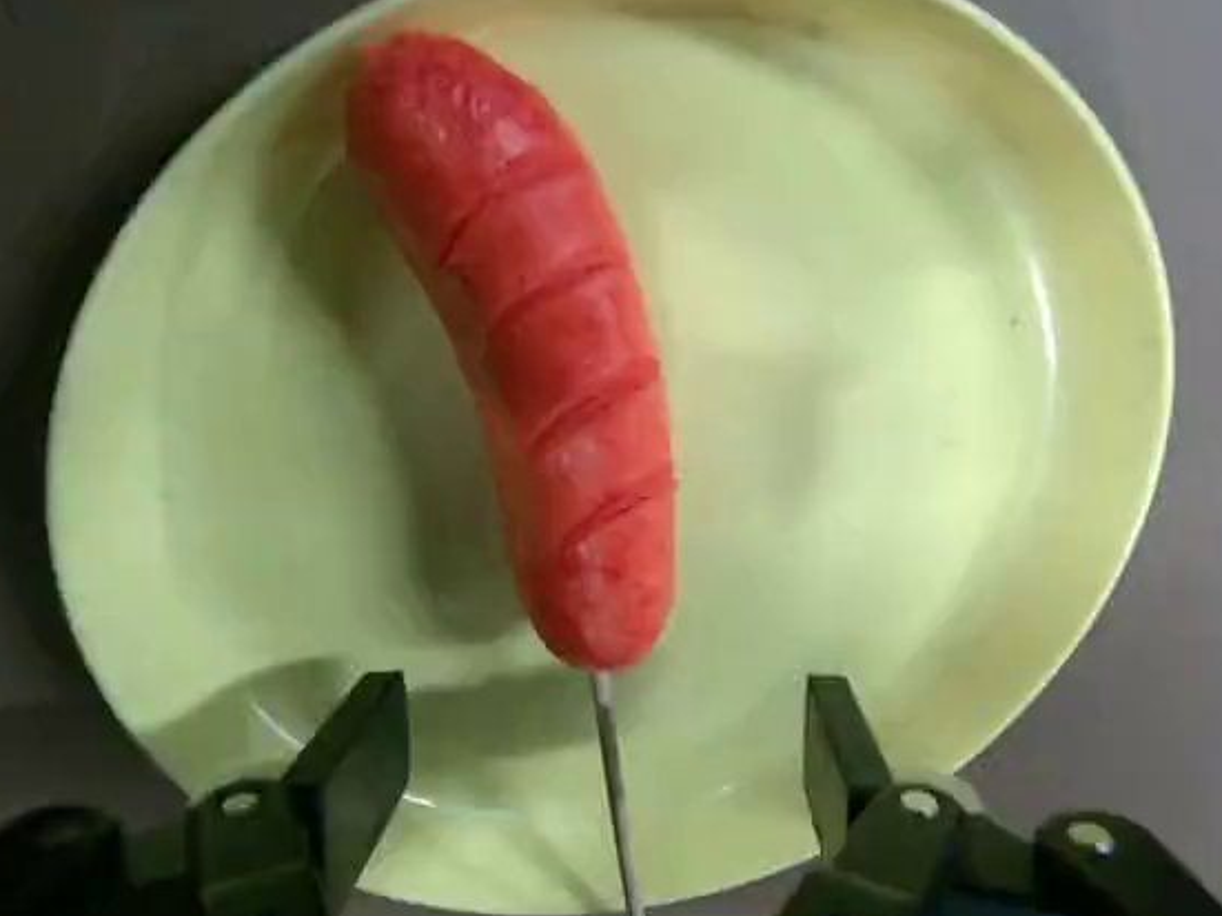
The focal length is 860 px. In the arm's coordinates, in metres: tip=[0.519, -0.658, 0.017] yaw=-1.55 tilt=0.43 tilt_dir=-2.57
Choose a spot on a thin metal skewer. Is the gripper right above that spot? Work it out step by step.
Thin metal skewer: at (613, 795)
Where the gripper would land: (610, 708)
Offset right in the picture ≈ 0.000 m
Offset up in the picture ≈ -0.020 m
Picture right, in the arm's axes = (cos(yaw), sin(yaw)) = (cos(-1.55), sin(-1.55)) = (0.021, -1.000)
Picture up, in the arm's axes = (-sin(yaw), cos(yaw)) = (1.000, 0.021)
Move = offset right * picture right + offset up * picture up = 0.000 * (0.021, -1.000) + (-0.020) * (1.000, 0.021) = (-0.020, 0.000) m
New position = tip + move = (0.519, -0.658) + (-0.020, 0.000) = (0.499, -0.658) m
Length of the move = sqrt((-0.020)^2 + 0.000^2) = 0.02000 m
Lined up (within 0.02 m)? 0.02000 >= 0.02, so no
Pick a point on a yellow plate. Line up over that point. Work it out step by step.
Yellow plate: at (872, 371)
Where the gripper would land: (610, 708)
Offset right in the picture ≈ 0.055 m
Offset up in the picture ≈ 0.052 m
Picture right, in the arm's axes = (cos(yaw), sin(yaw)) = (cos(-1.55), sin(-1.55)) = (0.021, -1.000)
Picture up, in the arm's axes = (-sin(yaw), cos(yaw)) = (1.000, 0.021)
Move = offset right * picture right + offset up * picture up = 0.055 * (0.021, -1.000) + 0.052 * (1.000, 0.021) = (0.053, -0.054) m
New position = tip + move = (0.519, -0.658) + (0.053, -0.054) = (0.572, -0.712) m
Length of the move = sqrt(0.053^2 + (-0.054)^2) = 0.076 m
Already lined up (within 0.02 m)? 0.076 >= 0.02, so no
